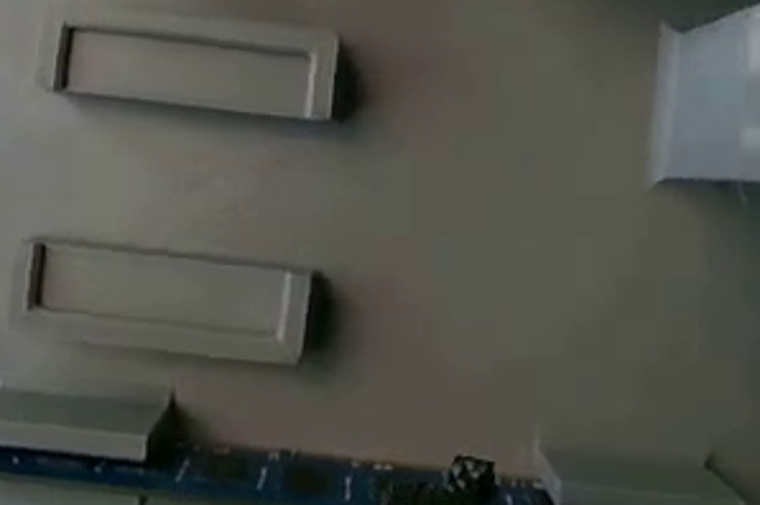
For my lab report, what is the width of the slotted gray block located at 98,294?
1.8 centimetres

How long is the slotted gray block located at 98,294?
5.4 centimetres

